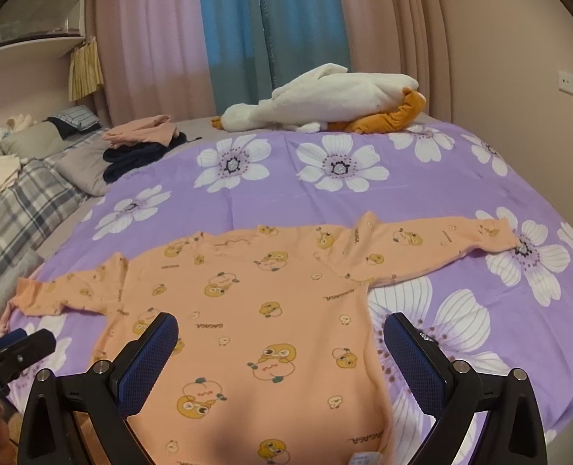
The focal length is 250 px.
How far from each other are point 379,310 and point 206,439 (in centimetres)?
21.7

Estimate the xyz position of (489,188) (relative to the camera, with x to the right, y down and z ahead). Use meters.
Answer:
(0.521, -0.120, 0.464)

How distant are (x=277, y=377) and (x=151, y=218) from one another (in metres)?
0.491

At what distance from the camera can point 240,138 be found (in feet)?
2.302

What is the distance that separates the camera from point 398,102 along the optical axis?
1.946 ft

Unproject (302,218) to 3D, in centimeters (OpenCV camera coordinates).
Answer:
(2.9, -2.5, 44.2)

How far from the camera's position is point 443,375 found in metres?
0.057

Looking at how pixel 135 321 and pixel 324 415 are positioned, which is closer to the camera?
pixel 324 415

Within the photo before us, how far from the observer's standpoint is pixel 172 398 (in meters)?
0.181

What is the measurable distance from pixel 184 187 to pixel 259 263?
0.443 meters

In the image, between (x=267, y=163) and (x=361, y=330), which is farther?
(x=267, y=163)

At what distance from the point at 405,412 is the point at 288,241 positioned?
11.32 inches

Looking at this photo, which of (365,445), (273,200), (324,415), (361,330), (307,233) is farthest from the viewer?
(273,200)

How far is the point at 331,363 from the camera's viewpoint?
204 millimetres

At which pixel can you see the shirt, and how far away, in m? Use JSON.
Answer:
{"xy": [252, 310], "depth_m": 0.278}

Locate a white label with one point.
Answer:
[363, 463]

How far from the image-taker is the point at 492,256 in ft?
0.957

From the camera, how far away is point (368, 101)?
0.628m

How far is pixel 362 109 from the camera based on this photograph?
2.125 ft
